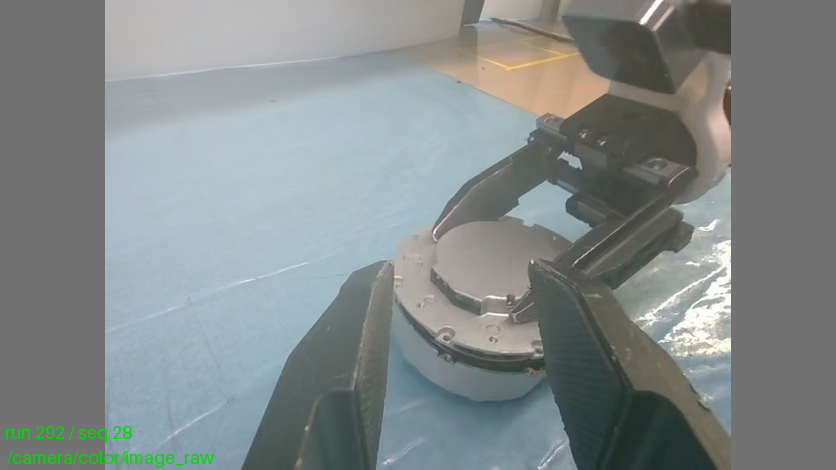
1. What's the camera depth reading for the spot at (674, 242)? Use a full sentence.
The spot at (674, 242) sits 15.0 cm from the camera.
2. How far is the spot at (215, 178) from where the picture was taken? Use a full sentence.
Looking through the camera, the spot at (215, 178) is about 30.7 cm away.
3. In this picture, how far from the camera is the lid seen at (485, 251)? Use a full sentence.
From where the picture was taken, the lid seen at (485, 251) is about 17.3 cm away.
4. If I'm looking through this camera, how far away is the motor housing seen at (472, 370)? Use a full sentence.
The range from the camera to the motor housing seen at (472, 370) is 14.7 cm.
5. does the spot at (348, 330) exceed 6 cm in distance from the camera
Yes.
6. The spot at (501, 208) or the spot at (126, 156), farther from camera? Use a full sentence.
Comparing the spot at (501, 208) with the spot at (126, 156), the object at greater depth is the spot at (126, 156).
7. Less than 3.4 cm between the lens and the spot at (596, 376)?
No.
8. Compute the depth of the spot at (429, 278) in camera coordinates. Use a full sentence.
The image puts the spot at (429, 278) at a depth of 16.9 cm.
